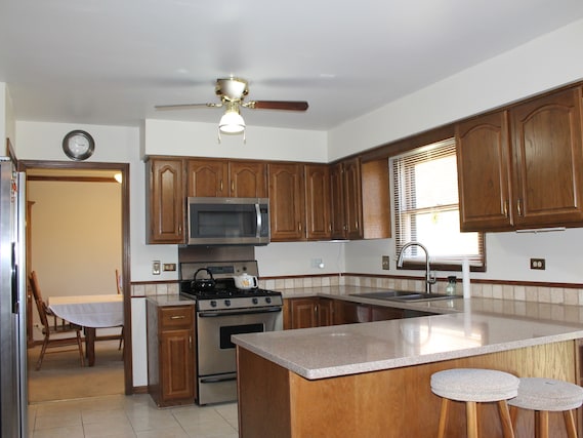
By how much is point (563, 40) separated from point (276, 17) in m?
1.55

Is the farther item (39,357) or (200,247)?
(39,357)

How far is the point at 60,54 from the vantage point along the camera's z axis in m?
3.27

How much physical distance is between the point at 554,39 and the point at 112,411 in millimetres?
4118

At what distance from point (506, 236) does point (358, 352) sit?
2.07m

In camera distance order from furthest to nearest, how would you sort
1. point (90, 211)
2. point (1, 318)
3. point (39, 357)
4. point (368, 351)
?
point (90, 211), point (39, 357), point (1, 318), point (368, 351)

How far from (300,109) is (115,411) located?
2.86 meters

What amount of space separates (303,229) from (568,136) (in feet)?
9.05

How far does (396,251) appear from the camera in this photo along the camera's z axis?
497 cm

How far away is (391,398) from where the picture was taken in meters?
2.30

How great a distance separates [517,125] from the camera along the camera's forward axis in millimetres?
3288

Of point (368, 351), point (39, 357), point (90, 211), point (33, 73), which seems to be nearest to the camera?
point (368, 351)

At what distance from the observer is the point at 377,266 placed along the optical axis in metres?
5.20

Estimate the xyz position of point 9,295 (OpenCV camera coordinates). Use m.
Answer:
(-1.42, 0.39, 2.86)

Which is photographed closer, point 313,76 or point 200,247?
point 313,76

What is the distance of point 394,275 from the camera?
16.2ft

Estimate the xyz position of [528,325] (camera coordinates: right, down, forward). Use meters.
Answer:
(1.13, 0.51, 2.66)

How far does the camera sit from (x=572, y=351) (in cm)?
266

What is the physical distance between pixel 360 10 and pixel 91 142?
10.1 feet

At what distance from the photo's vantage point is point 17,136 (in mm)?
4785

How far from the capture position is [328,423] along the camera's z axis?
213 cm

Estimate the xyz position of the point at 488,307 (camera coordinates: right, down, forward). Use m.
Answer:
(1.22, 0.54, 3.44)

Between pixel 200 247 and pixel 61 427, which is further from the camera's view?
pixel 200 247
